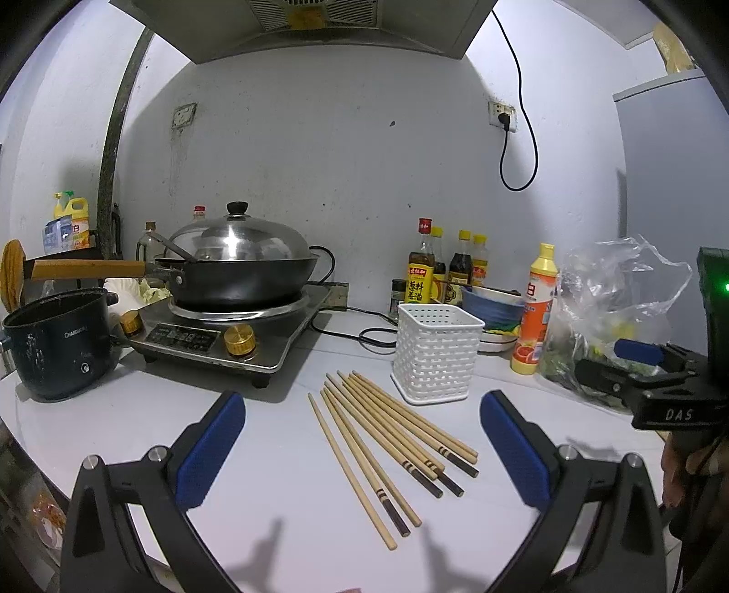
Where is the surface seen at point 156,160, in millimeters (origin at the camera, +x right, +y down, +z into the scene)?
(-706, -519, 667)

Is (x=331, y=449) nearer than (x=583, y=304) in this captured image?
Yes

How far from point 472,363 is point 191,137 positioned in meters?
0.988

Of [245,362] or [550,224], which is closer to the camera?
[245,362]

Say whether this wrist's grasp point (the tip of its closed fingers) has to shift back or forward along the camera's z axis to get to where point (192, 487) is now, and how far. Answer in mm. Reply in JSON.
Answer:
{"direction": "back", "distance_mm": 71}

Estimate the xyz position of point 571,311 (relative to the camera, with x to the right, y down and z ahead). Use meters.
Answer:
(0.319, 0.001, 0.337)

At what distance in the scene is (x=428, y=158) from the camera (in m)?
0.668

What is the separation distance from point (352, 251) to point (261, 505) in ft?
2.138

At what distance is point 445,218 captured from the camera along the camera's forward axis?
0.712 metres

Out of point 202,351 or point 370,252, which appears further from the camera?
point 370,252

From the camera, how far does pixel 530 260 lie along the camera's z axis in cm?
72.8

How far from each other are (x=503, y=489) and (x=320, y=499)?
178 millimetres

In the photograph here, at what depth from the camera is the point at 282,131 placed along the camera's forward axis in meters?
0.655

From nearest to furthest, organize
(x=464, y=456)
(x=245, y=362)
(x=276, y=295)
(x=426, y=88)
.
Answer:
(x=464, y=456), (x=245, y=362), (x=276, y=295), (x=426, y=88)

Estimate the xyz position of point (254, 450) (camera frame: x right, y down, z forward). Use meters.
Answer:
(-0.113, 0.147, 0.254)

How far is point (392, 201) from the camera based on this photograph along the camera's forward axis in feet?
2.319

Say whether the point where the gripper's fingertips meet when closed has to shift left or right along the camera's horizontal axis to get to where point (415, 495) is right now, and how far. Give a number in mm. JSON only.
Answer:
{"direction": "right", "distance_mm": 51}

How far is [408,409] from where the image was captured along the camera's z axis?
342 millimetres

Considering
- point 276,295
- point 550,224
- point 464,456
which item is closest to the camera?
point 464,456

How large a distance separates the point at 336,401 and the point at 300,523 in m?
0.193

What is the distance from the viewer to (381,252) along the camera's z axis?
2.443 feet

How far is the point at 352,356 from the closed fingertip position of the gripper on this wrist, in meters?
0.378

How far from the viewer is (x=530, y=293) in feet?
1.388

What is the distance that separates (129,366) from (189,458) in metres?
0.465

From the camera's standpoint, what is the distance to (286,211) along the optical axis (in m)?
0.720

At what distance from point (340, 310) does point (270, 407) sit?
465 millimetres

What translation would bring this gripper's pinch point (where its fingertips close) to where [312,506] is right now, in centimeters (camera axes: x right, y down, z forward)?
(-4.2, 13.3, 6.6)
